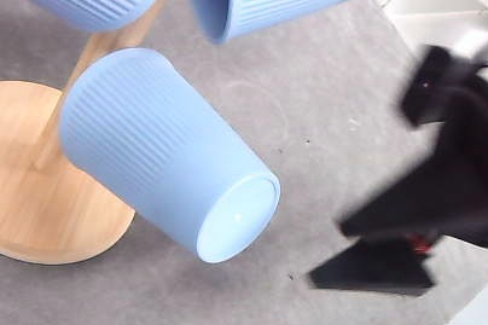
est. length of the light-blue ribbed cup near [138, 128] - 12.8 cm
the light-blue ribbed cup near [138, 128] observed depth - 27.1 cm
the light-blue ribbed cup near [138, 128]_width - 6.8 cm
